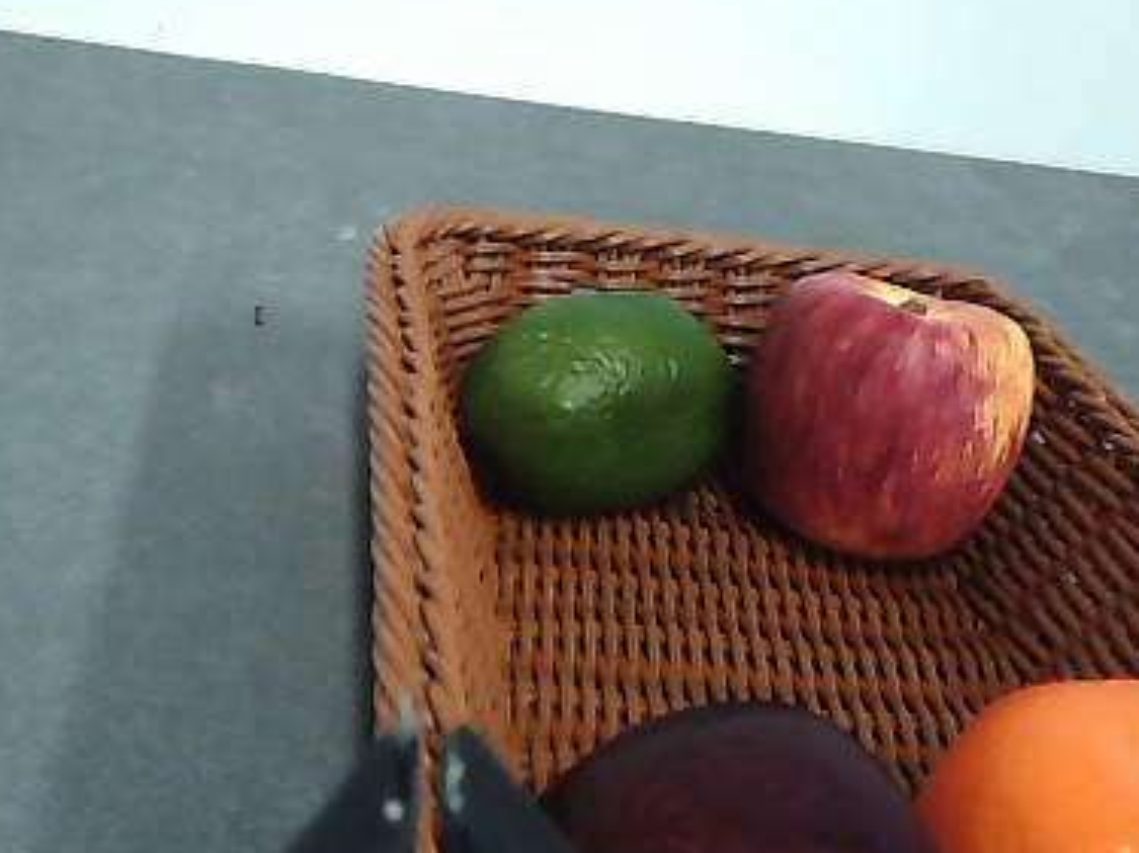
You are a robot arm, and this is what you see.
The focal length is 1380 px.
If this photo were cut into a left photo and a right photo, which one, right or left, would the apple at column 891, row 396 mostly fit into?
right
Would the apple be on the left or right hand side of a person looking over the camera's shoulder?
right
